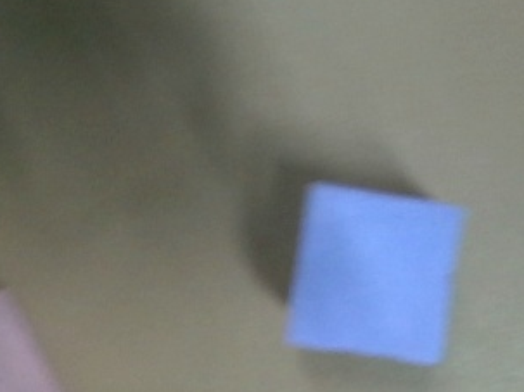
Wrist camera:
A gripper closing on the light blue block at <370, 294> needs an opening of about 60 mm.
